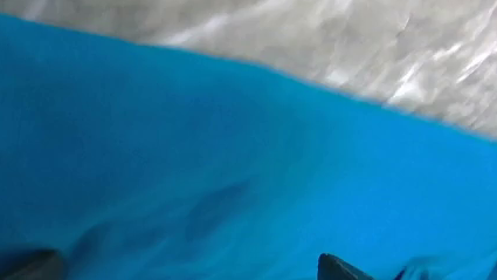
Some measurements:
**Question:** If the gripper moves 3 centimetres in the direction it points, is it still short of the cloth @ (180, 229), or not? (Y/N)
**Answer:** N

